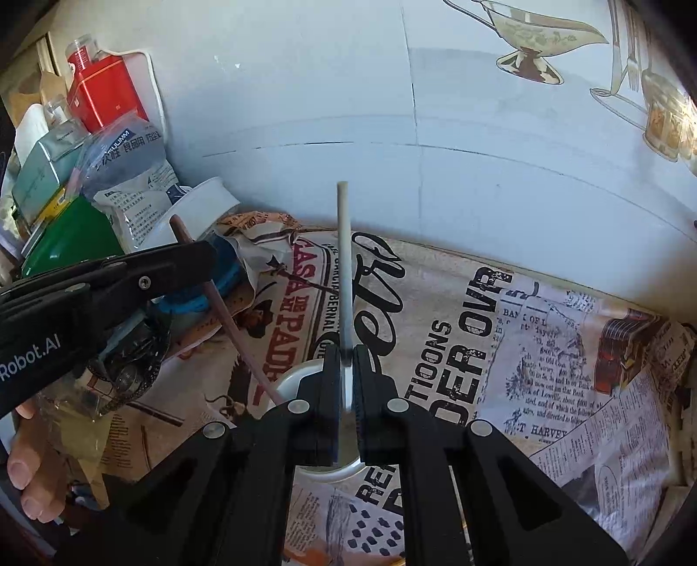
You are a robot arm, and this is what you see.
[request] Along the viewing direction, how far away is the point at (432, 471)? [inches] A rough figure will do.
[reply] About 2 inches.
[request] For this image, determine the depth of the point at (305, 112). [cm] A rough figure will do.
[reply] I'd estimate 23 centimeters.
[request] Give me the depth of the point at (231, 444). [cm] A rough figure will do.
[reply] That's 6 centimeters.
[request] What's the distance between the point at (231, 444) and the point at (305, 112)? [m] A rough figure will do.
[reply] It's about 0.28 meters.
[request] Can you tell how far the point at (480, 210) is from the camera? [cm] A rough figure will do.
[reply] About 24 centimeters.
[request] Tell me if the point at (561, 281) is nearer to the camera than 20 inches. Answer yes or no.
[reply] yes
